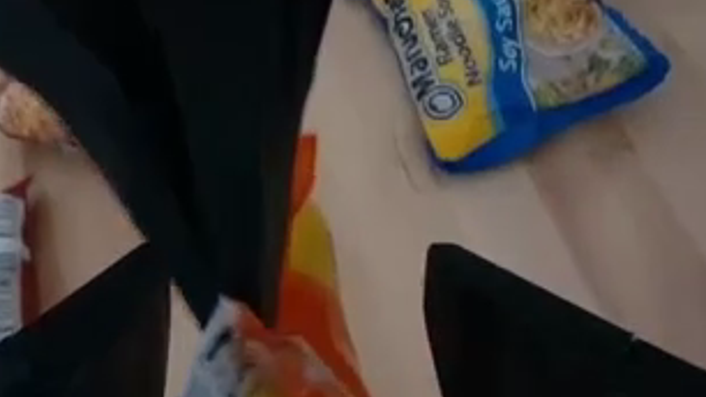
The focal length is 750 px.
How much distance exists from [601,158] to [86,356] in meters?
0.355

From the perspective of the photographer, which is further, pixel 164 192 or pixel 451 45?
pixel 451 45

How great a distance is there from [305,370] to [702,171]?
0.310 metres

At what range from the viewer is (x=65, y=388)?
62mm

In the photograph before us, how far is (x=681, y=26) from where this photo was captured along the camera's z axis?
422 millimetres

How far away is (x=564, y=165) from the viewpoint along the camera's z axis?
391mm

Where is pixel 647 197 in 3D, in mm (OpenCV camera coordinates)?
(137, -1, 377)

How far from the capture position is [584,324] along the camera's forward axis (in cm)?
8.5

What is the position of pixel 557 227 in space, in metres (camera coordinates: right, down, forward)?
(0.095, 0.013, 0.375)

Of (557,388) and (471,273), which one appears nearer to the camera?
(557,388)

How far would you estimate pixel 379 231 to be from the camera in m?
0.388

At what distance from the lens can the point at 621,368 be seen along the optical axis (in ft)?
0.242

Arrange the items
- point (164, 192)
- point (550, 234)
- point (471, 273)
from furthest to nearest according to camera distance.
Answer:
point (550, 234) > point (164, 192) > point (471, 273)

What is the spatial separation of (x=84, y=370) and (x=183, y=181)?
0.064 meters

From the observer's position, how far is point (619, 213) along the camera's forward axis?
0.375 meters

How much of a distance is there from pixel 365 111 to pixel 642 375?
35.8 centimetres

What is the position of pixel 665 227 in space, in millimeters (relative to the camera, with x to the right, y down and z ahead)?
(141, 12, 368)

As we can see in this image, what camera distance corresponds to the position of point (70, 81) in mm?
113

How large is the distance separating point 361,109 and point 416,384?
15.6 centimetres

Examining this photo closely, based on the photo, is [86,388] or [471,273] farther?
[471,273]

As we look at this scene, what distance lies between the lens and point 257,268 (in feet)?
0.424

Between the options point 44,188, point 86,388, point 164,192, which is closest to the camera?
point 86,388

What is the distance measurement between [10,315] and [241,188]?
29.5cm
